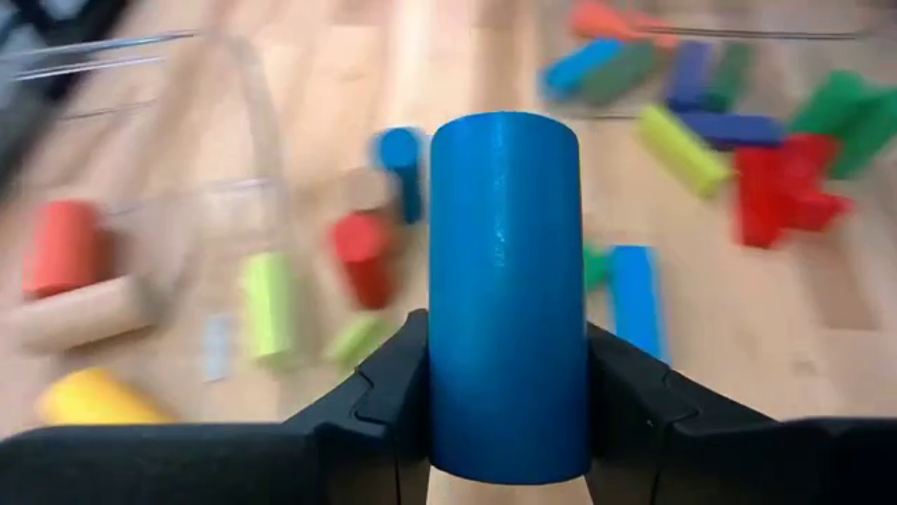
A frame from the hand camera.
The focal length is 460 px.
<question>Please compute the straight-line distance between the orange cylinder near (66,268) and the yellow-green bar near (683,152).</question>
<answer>Close to 390mm.</answer>
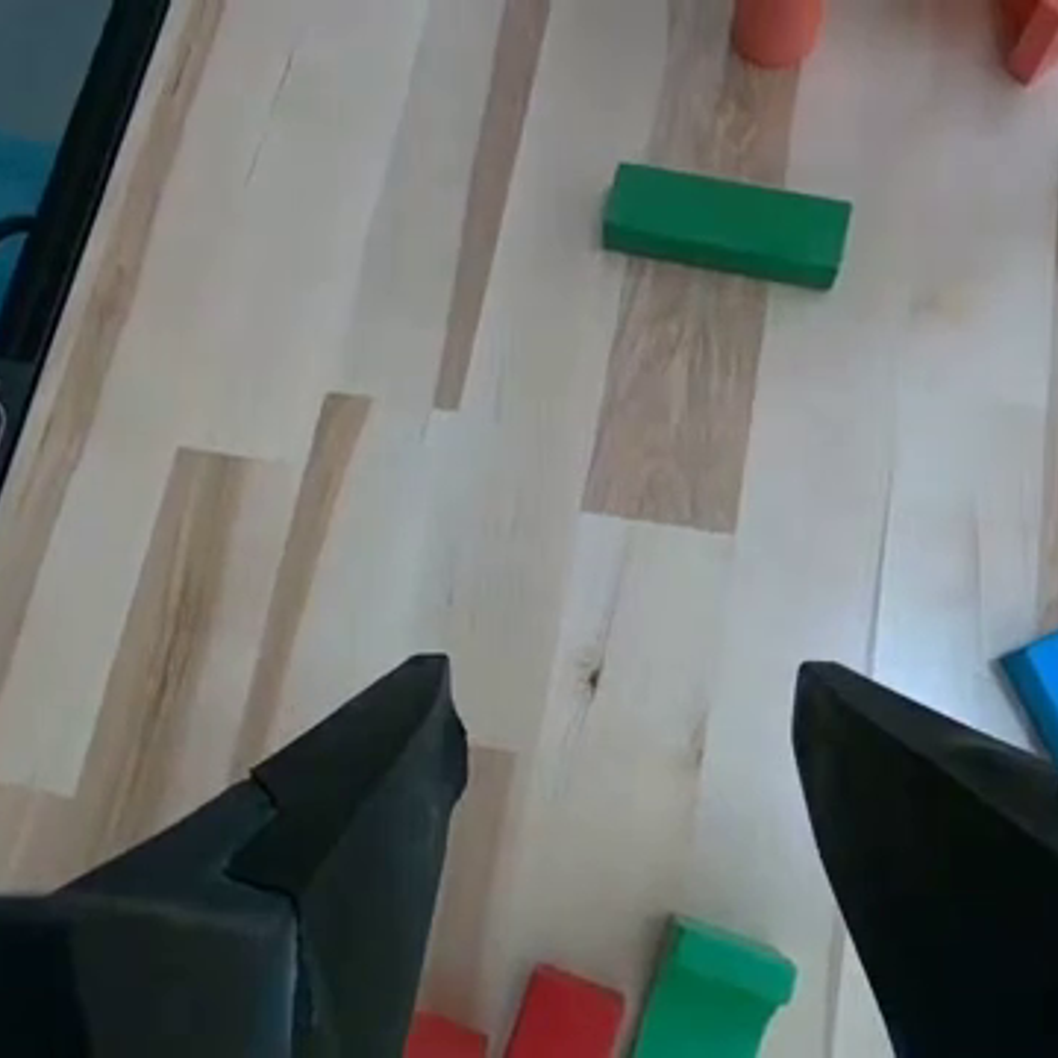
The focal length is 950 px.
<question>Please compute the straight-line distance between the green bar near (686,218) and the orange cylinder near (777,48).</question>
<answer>Close to 76mm.</answer>
